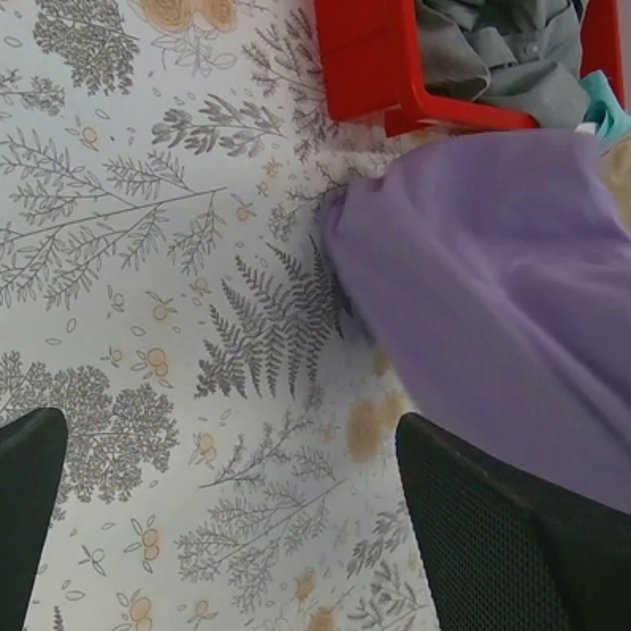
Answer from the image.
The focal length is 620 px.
I need to move sideways to line up with the lilac cloth located at (590, 360), and the move is 18 centimeters right.
Along the tool axis, the lilac cloth located at (590, 360) sits beyond the tool tip by 11 centimeters.
